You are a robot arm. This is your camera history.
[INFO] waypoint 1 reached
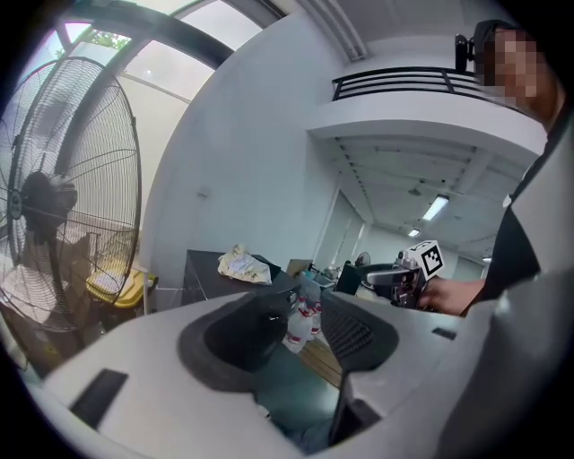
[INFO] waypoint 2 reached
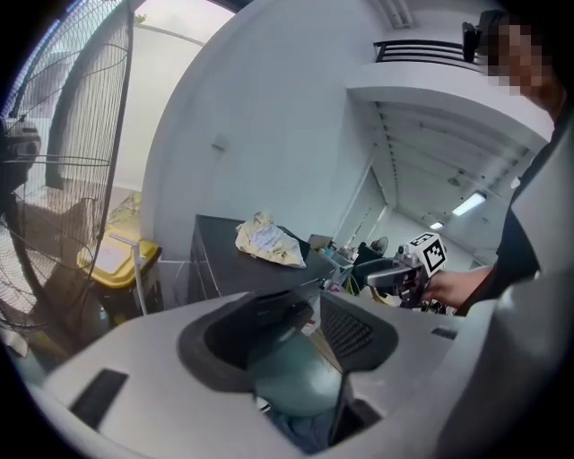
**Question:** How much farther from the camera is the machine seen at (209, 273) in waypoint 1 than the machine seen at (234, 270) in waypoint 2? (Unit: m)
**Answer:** 0.22

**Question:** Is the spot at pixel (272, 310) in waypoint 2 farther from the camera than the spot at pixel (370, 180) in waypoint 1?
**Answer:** No.

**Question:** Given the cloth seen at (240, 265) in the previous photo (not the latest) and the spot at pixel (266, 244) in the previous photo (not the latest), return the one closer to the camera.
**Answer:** cloth seen at (240, 265) in the previous photo (not the latest)

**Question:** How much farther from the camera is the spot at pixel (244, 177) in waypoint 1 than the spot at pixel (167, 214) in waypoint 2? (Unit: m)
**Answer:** 0.46

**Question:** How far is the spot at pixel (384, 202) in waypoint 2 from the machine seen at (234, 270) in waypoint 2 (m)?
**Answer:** 5.54

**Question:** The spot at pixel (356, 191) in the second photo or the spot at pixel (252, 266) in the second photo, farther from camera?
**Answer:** spot at pixel (356, 191) in the second photo

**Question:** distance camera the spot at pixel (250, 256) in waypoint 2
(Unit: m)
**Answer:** 0.47

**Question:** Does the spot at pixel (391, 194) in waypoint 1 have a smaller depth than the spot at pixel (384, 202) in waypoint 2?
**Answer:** Yes.

